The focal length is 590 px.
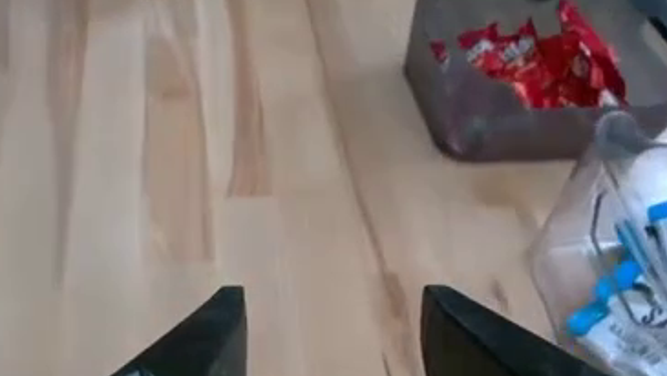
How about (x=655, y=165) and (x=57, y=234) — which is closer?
(x=57, y=234)

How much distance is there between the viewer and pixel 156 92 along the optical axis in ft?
1.434

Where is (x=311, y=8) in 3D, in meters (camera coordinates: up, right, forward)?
(0.161, -0.021, 0.543)

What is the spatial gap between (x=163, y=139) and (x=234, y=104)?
6.3cm

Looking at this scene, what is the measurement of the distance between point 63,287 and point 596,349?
0.305 meters

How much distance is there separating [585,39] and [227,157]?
287mm

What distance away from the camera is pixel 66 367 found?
292mm

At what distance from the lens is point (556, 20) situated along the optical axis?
51.9cm

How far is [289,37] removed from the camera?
1.669 feet

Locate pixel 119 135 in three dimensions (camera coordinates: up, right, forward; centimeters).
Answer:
(3.6, -14.7, 40.2)

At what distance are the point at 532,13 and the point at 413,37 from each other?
0.367 feet

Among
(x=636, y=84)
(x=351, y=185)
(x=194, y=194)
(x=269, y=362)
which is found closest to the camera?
(x=269, y=362)

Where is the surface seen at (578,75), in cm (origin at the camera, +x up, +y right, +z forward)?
(8.6, 18.8, 47.6)

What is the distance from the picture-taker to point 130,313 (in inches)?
12.57

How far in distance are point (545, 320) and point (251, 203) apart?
0.642 feet

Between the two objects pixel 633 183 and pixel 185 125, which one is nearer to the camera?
pixel 185 125

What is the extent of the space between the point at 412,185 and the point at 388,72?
0.122 metres

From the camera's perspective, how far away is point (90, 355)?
0.300m

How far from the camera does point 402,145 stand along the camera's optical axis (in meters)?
0.445

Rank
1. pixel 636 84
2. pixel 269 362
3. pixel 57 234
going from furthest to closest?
pixel 636 84
pixel 57 234
pixel 269 362

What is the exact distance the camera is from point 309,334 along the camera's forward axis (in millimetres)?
330

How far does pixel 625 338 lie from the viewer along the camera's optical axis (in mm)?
348

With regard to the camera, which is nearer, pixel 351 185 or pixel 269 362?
pixel 269 362
